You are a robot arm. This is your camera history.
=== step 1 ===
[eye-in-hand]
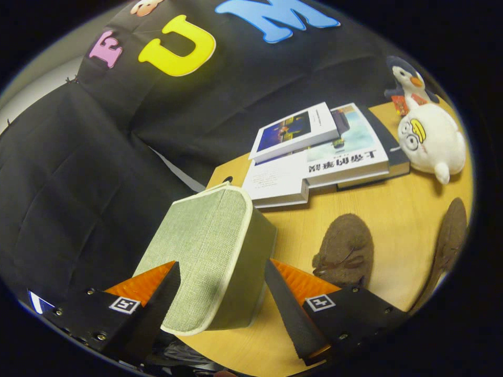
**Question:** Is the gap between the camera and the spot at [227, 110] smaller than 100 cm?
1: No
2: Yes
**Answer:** 2: Yes

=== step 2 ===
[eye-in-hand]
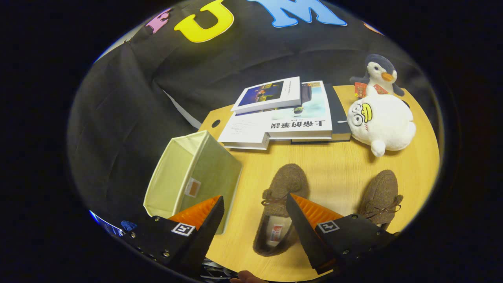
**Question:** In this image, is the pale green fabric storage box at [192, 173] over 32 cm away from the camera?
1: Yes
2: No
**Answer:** 2: No

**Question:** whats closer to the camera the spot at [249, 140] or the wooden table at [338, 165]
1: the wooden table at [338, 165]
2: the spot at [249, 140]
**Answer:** 1: the wooden table at [338, 165]

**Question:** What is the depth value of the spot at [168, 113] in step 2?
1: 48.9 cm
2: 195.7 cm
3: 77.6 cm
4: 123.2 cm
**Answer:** 3: 77.6 cm

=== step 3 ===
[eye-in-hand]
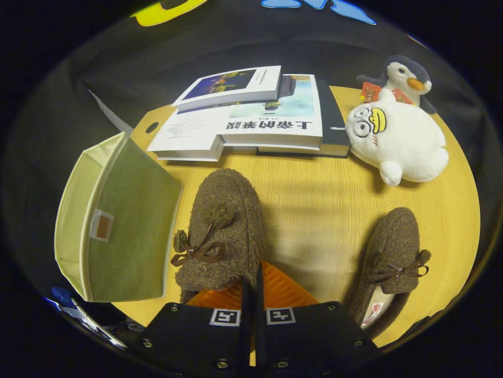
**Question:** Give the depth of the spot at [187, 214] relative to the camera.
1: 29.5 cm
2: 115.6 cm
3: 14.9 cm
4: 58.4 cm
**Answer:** 1: 29.5 cm

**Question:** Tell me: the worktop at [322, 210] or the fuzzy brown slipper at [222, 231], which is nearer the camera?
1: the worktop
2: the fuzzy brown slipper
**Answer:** 2: the fuzzy brown slipper

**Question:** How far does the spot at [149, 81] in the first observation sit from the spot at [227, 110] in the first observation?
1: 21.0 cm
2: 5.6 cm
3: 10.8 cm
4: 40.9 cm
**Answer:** 4: 40.9 cm

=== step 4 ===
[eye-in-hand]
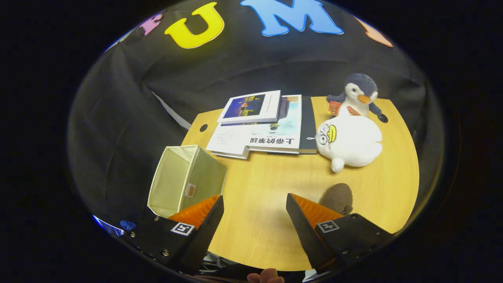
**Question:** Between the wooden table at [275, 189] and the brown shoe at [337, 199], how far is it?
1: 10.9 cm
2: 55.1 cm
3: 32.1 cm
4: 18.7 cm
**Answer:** 4: 18.7 cm

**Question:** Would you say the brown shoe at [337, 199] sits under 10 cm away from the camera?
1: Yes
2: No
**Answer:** 2: No

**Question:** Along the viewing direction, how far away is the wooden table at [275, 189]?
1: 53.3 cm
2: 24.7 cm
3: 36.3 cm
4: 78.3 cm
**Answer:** 3: 36.3 cm

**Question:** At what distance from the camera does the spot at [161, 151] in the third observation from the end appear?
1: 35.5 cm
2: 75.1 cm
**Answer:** 2: 75.1 cm

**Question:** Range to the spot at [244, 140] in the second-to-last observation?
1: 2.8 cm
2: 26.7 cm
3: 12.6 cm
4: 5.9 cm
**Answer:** 2: 26.7 cm

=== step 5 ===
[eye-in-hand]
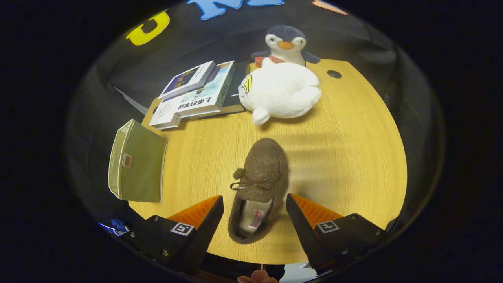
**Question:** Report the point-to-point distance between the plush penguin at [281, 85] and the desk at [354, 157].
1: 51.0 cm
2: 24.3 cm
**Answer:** 2: 24.3 cm

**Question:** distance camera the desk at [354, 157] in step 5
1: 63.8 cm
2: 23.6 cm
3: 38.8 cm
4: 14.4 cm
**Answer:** 2: 23.6 cm

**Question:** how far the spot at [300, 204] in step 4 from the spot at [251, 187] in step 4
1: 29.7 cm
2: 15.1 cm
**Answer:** 1: 29.7 cm

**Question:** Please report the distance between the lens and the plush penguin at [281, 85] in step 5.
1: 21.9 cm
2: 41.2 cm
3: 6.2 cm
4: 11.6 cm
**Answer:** 1: 21.9 cm

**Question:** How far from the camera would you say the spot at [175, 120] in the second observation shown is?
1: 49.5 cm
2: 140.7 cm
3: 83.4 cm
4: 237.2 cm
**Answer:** 3: 83.4 cm

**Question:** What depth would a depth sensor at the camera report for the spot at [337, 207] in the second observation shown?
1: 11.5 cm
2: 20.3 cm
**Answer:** 2: 20.3 cm

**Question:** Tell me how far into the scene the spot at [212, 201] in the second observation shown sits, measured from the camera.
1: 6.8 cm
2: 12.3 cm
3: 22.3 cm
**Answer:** 2: 12.3 cm

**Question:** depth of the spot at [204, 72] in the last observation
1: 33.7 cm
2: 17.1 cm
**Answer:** 1: 33.7 cm

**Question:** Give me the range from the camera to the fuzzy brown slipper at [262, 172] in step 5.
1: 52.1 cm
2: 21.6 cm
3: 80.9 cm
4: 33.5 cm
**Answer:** 2: 21.6 cm

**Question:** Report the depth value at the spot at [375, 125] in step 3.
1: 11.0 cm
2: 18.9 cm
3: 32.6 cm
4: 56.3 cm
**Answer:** 2: 18.9 cm

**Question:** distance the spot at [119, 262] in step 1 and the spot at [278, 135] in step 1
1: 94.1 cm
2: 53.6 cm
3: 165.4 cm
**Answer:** 1: 94.1 cm

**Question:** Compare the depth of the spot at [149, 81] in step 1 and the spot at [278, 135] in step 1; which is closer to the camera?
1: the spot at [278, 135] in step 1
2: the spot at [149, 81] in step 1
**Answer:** 1: the spot at [278, 135] in step 1

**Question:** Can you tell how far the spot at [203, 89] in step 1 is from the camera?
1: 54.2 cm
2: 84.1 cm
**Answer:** 1: 54.2 cm

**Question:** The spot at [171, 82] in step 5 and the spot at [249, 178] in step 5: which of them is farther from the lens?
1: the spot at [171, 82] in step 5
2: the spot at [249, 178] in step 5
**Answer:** 1: the spot at [171, 82] in step 5

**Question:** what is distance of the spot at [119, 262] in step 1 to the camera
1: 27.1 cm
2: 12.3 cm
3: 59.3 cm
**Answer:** 3: 59.3 cm

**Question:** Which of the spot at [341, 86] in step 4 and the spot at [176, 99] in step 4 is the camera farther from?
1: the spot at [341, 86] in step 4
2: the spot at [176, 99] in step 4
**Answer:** 2: the spot at [176, 99] in step 4

